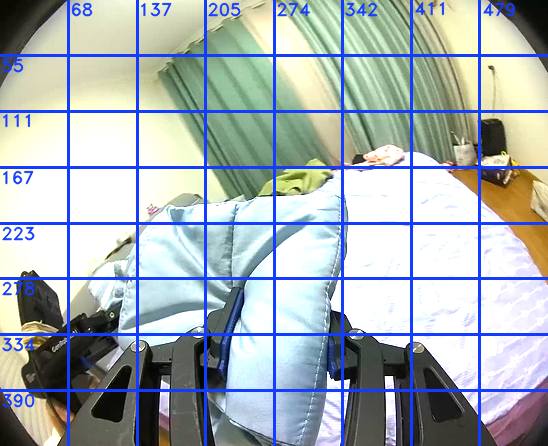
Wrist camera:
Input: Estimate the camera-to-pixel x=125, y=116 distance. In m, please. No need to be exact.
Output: 1.5 m
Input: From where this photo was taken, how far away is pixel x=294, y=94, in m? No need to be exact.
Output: 1.9 m
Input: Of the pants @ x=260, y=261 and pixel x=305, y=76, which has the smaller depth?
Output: the pants @ x=260, y=261
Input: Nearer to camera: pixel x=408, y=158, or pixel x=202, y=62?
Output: pixel x=408, y=158
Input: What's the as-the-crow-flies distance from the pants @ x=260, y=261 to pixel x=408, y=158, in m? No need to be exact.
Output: 1.5 m
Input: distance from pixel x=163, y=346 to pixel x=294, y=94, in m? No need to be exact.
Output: 2.4 m
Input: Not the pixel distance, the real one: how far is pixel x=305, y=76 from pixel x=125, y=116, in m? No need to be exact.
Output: 2.0 m
